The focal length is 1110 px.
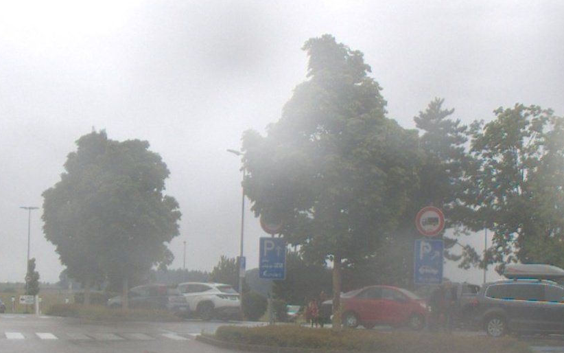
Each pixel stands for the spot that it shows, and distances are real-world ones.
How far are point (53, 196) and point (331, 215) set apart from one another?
30.7m

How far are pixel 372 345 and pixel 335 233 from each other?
2497mm

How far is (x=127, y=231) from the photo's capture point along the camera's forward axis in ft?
141

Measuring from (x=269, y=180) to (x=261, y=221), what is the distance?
1.06 metres

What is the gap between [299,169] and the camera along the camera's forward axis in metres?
23.1

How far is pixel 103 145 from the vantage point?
2131 inches

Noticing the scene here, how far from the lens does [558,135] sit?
77.0m

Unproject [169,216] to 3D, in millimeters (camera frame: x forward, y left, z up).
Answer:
(44315, 4524, -1524)

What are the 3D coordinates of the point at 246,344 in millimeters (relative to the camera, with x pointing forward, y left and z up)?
(23790, 759, -3449)

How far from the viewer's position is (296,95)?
83.1ft

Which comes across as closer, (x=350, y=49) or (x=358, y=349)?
(x=358, y=349)

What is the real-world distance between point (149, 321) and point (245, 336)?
18.7m

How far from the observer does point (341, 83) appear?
24.4 meters

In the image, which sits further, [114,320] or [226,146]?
[114,320]

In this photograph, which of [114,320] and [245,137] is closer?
[245,137]

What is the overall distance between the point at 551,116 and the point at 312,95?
181 feet

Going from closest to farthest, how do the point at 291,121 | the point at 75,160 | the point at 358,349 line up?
1. the point at 358,349
2. the point at 291,121
3. the point at 75,160

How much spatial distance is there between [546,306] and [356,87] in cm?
1218

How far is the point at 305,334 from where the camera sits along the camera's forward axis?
23.2 meters

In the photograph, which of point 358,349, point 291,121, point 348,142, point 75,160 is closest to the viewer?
point 358,349

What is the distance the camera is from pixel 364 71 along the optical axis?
25222 millimetres

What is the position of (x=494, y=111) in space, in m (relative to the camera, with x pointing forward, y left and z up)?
(78.80, -14.58, 4.20)

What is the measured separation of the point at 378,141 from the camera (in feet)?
76.7
